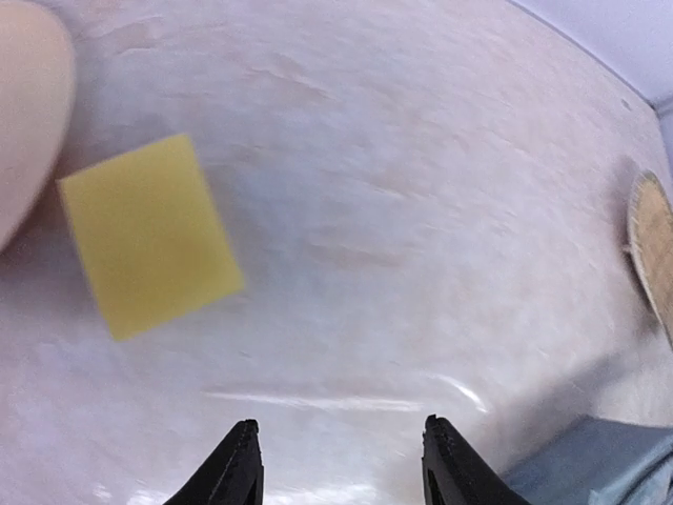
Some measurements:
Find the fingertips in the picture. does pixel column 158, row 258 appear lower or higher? higher
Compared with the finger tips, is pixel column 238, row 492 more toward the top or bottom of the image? bottom
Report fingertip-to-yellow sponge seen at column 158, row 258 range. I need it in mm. 113 mm
